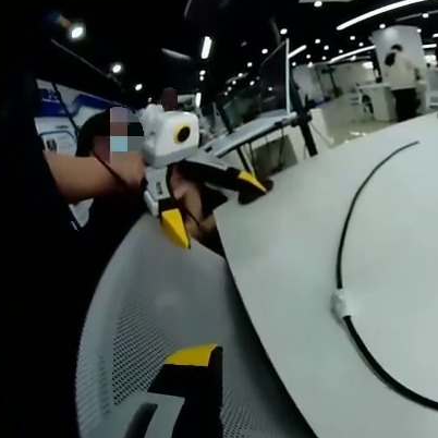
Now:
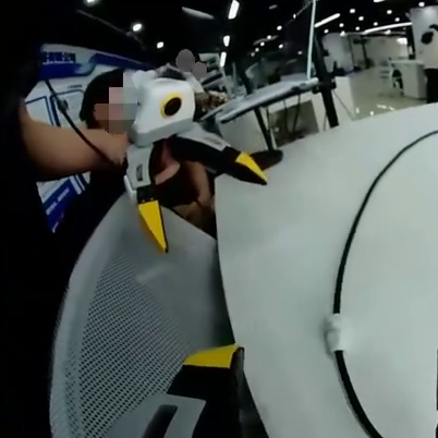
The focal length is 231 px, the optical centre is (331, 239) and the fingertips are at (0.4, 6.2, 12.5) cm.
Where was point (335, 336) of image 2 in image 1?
[341, 305]
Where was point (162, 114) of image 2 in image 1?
[175, 141]
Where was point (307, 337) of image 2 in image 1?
[318, 313]
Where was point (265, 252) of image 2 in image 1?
[267, 263]
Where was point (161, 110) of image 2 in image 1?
[174, 137]
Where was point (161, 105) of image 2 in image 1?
[174, 133]
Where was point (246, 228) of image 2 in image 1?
[249, 242]
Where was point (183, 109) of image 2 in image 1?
[191, 137]
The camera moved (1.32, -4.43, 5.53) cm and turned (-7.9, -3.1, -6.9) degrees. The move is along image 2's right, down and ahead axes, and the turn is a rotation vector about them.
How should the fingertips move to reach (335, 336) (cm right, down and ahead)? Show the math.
In image 1: (341, 305)
Lens distortion: small
With the camera's turn undone = (341, 305) rotated by (7.9, 3.1, 6.9) degrees = (347, 273)
Disparity in y = 273 − 336 = -63 px
Pixels from centre = 273 − 239 = 34 px
Depth = (focal length × move down − pixels from centre × move ahead) / disparity = (231 × (-4.43) − 34 × 5.53) / (-63) = (-1023.33 − 188.02) / (-63) = -1211.35 / (-63) = 19.2 cm
Right of the camera ≈ 0.3 cm
Down from the camera ≈ 8.6 cm
Offset = (right, down, depth) − fingertips = (0.3, 8.6, 19.2) − (0.4, 6.2, 12.5) = (-0.1, 2.4, 6.7) cm
Is that point where the fingertips would close? no
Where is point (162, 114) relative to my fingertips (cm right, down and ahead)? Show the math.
In image 1: (175, 141)
Lens distortion: too large to triangulate
Depth ≈ 16.2 cm
Right of the camera ≈ -17.1 cm
Down from the camera ≈ -12.6 cm
Offset = (right, down, depth) − fingertips = (-17.1, -12.6, 16.2) − (0.4, 6.2, 12.5) = (-17.5, -18.8, 3.7) cm
Is that point where the fingertips would close? no
